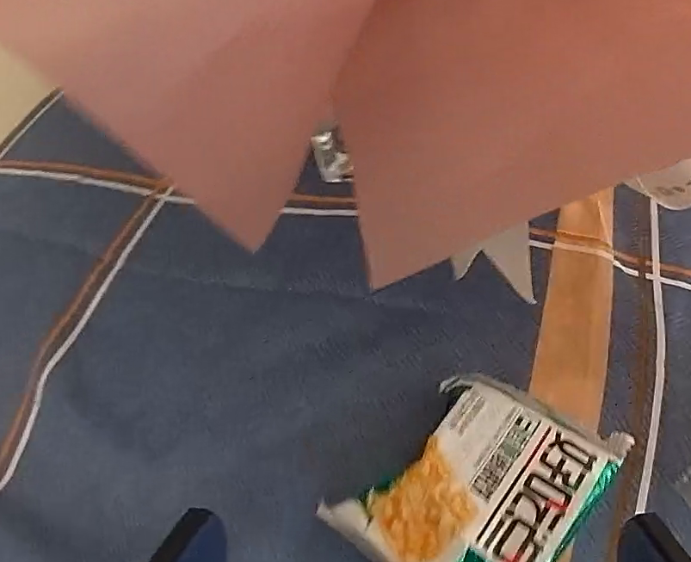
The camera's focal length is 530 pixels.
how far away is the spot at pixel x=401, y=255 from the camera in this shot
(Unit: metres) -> Seen from the camera, the spot at pixel x=401, y=255 lies at a depth of 0.112 m.
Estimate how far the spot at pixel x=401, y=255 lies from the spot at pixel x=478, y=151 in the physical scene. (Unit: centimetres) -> The spot at pixel x=478, y=151 and the spot at pixel x=401, y=255 are 2.7 cm apart.
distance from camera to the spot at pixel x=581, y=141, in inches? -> Seen from the camera, the spot at pixel x=581, y=141 lies at a depth of 3.5 in.
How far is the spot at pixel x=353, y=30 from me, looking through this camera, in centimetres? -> The estimated depth of the spot at pixel x=353, y=30 from the camera is 10.8 cm.
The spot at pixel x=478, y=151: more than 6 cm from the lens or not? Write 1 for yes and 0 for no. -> 1
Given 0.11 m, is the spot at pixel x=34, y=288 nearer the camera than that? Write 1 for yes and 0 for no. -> 0
